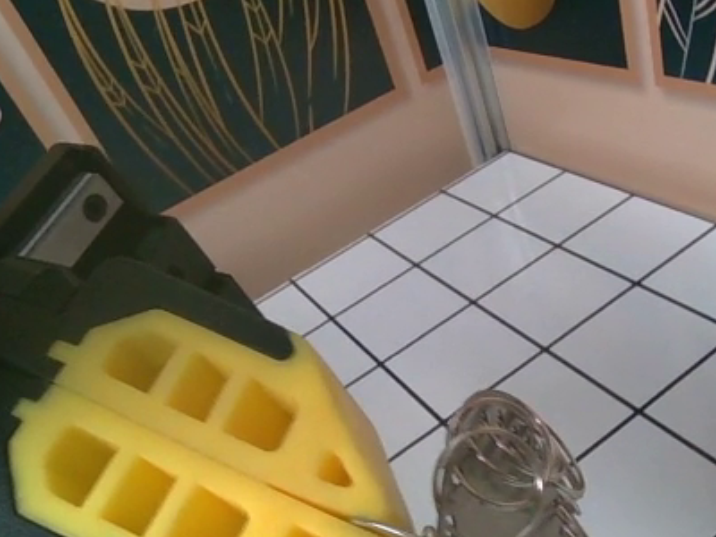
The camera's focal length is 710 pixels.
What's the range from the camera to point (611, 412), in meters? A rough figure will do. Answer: roughly 0.46 meters
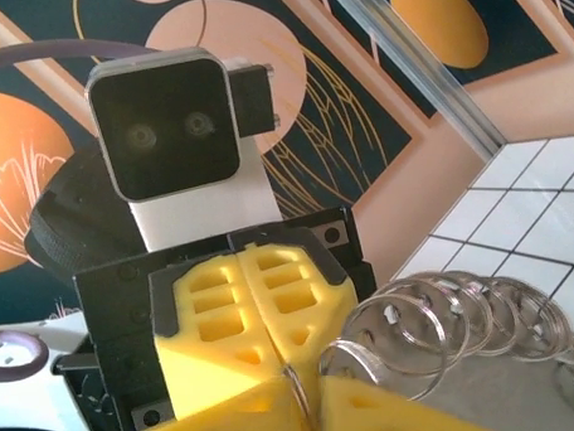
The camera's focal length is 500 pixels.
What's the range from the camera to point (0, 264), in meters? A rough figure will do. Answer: roughly 0.71 meters
